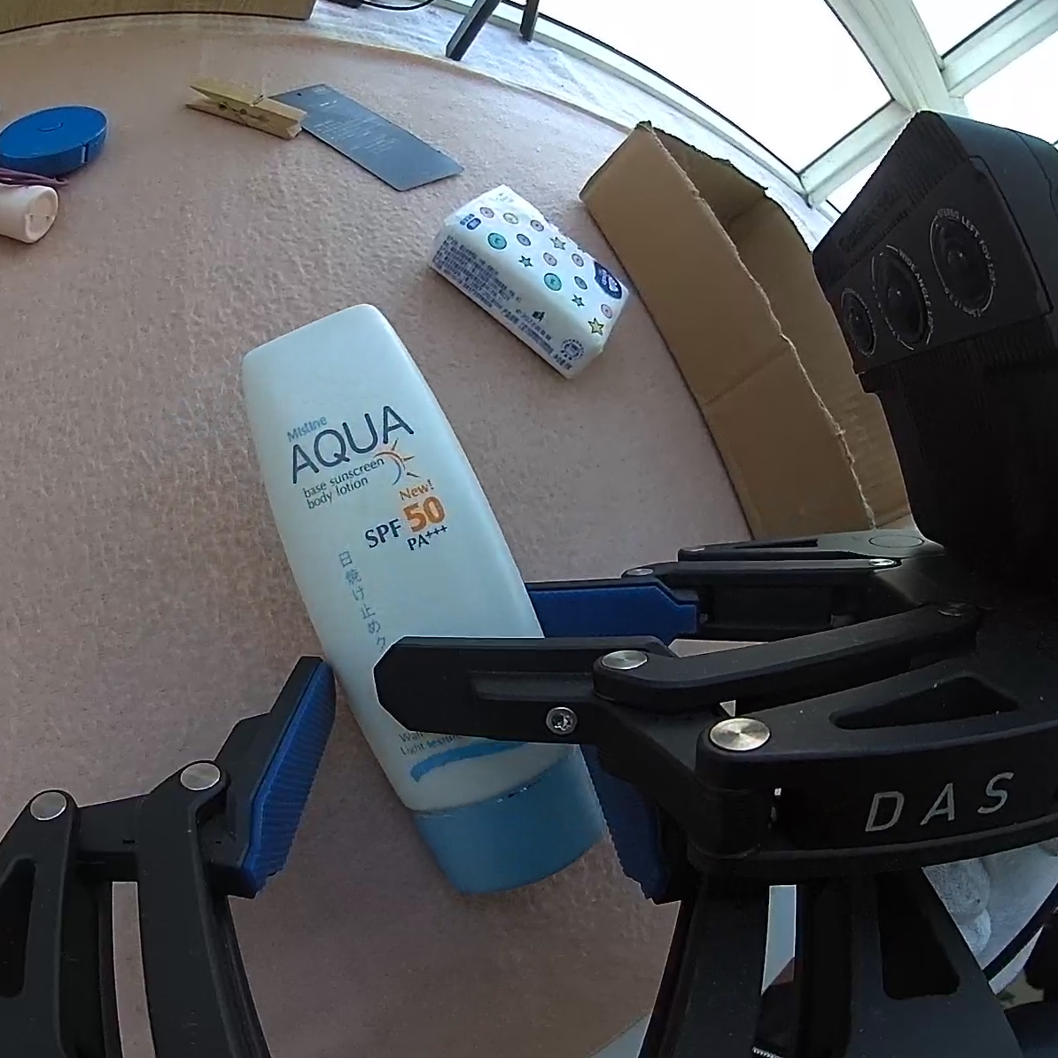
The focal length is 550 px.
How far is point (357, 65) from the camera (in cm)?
24.1
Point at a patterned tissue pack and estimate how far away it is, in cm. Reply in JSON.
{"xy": [529, 276], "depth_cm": 18.2}
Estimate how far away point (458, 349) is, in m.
0.191
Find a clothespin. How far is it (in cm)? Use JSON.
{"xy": [242, 109], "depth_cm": 17.8}
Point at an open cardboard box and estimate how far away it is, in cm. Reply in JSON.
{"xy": [743, 292], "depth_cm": 20.6}
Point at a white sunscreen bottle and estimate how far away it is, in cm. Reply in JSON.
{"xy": [362, 490], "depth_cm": 11.2}
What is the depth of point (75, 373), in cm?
12.6
